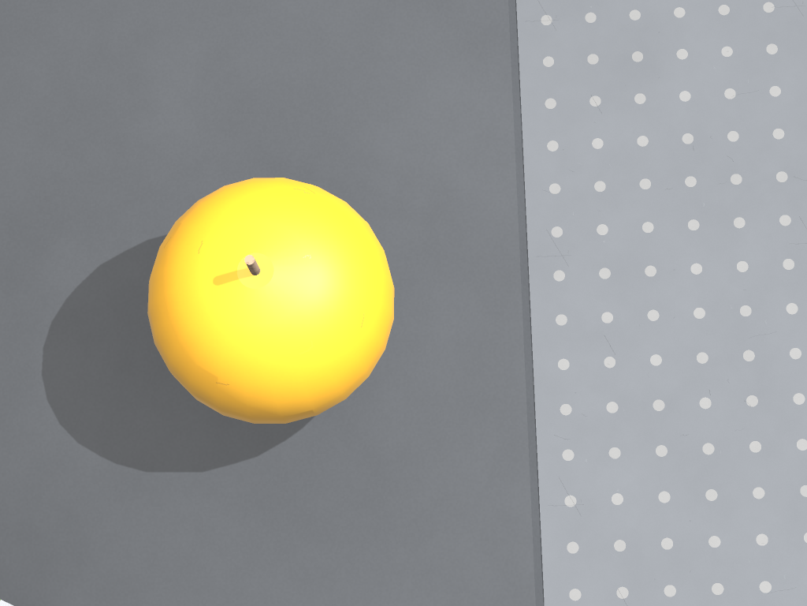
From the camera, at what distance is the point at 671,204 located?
1477 mm

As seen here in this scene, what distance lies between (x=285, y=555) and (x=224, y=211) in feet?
0.32

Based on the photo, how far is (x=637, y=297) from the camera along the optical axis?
57.59 inches

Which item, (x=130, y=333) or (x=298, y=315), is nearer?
(x=298, y=315)

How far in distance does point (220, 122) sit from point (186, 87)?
1.5cm

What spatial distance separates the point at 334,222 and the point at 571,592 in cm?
88.5

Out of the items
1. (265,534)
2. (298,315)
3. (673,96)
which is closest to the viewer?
(298,315)

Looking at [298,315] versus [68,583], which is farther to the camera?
[68,583]

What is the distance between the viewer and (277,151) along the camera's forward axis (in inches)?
24.65

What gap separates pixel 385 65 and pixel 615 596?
83.7cm

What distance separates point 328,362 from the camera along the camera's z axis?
0.56m

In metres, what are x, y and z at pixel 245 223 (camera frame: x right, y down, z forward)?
(-0.040, -0.020, 0.561)

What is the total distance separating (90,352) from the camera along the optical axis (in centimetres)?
61.6

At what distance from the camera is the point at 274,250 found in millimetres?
557

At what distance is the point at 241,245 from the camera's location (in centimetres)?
55.8

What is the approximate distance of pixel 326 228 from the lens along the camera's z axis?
1.847 feet

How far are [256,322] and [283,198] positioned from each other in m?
0.03

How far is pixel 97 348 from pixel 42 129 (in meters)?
0.07

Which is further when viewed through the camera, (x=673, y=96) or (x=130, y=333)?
(x=673, y=96)

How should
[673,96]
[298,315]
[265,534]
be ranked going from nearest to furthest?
[298,315] < [265,534] < [673,96]

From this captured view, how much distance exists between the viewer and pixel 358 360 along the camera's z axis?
1.862 ft

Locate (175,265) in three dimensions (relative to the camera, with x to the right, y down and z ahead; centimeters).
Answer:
(-5.8, -1.0, 56.4)

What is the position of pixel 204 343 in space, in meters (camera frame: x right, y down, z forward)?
(-0.050, 0.010, 0.558)
